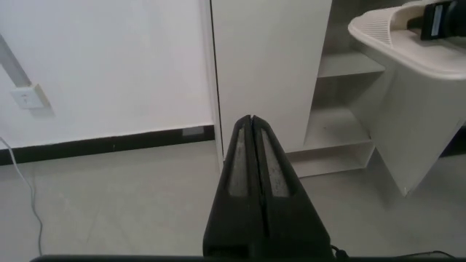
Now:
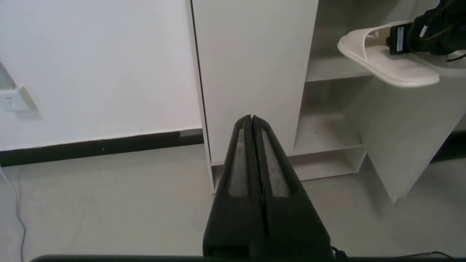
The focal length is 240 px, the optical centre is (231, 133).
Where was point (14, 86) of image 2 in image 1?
[29, 84]
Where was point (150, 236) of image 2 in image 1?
[163, 231]
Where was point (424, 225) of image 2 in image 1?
[432, 219]
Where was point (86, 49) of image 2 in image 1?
[99, 47]
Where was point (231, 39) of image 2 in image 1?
[246, 36]
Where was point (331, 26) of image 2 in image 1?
[339, 23]
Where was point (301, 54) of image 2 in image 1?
[313, 50]
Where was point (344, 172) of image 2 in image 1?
[352, 167]
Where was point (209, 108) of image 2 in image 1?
[223, 104]
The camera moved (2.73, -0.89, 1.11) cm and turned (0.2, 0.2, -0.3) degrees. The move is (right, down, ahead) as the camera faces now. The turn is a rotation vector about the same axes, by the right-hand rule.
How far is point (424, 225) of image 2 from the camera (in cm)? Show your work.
Same point in image 1: (432, 219)
Lens distortion: small
Corrected for the turn = (432, 219) rotated by (-0.2, -0.2, 0.3) degrees = (430, 221)
Disparity in x = 430 − 424 = 6 px, too small to triangulate
Estimated depth ≈ 61.7 cm
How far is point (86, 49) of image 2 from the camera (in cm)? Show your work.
Same point in image 1: (99, 47)
Lens distortion: small
Corrected for the turn = (99, 47) rotated by (-0.2, -0.2, 0.3) degrees = (99, 47)
Disparity in x = 99 − 86 = 13 px
Pixels from centre = 99 − 231 = -132 px
Depth = (focal length × move right − pixels from centre × move ahead) ÷ disparity = (240 × 2.73 − (-132) × 1.11) ÷ 13 = (655.2 − (-146.52)) ÷ 13 = 801.72 ÷ 13 = 61.7 cm
